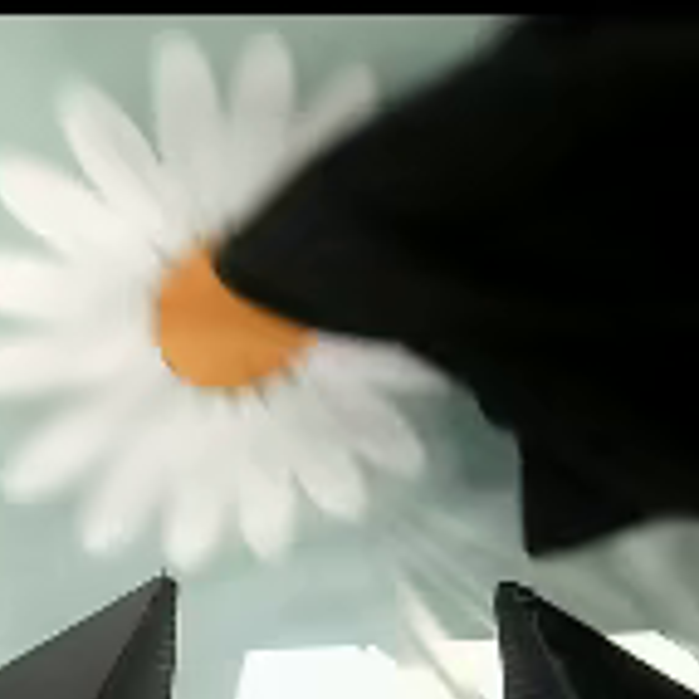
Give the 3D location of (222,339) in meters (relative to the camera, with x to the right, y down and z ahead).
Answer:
(-0.026, -0.002, 0.244)

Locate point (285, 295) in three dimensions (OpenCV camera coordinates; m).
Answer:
(-0.013, -0.011, 0.244)

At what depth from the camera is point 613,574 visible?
295 mm

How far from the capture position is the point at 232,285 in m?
0.243

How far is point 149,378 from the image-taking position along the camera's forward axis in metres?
0.242

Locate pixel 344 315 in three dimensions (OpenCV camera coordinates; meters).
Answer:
(-0.001, -0.007, 0.245)

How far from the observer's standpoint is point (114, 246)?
0.233m

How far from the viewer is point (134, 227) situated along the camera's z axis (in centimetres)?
23.3

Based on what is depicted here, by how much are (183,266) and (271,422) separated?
39 mm

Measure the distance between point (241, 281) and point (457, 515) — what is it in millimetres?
79

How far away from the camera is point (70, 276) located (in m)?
0.231

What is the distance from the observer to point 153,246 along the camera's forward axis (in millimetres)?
235

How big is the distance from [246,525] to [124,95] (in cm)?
9.4

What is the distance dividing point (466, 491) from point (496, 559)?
0.021 metres

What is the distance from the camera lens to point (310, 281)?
0.790 feet

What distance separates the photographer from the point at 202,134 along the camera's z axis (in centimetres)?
23.4

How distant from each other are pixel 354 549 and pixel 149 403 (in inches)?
2.41

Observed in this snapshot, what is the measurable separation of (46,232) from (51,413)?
36mm
